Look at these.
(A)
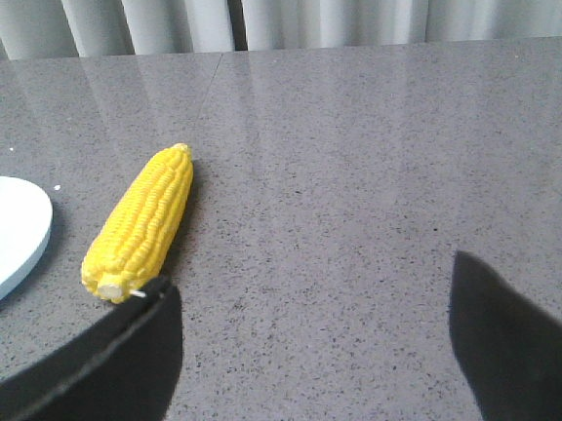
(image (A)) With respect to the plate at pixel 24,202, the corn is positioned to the right in the frame.
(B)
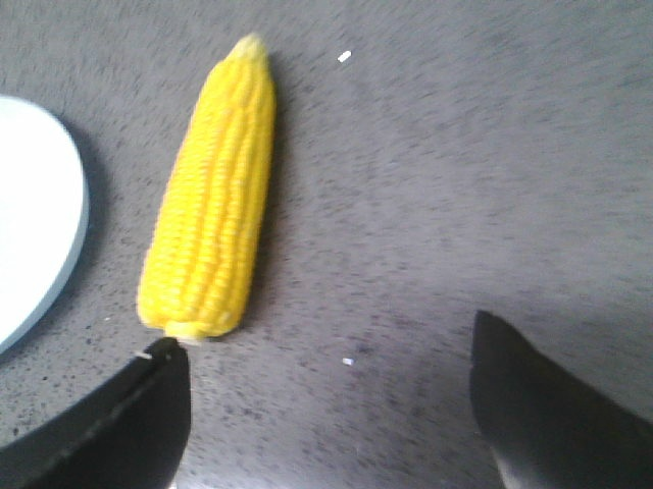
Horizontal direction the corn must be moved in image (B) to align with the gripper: right.
